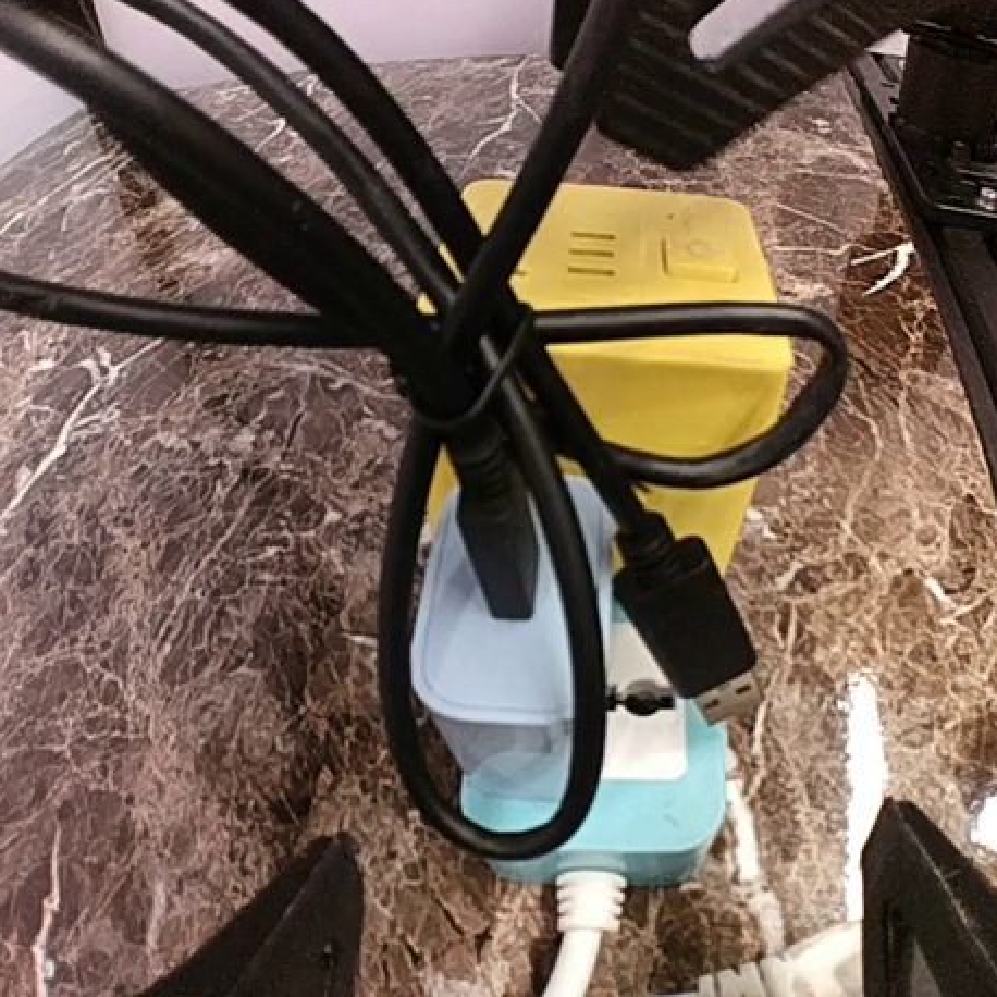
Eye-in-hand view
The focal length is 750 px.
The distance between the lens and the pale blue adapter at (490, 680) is 10 cm.
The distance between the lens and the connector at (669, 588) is 10 cm.
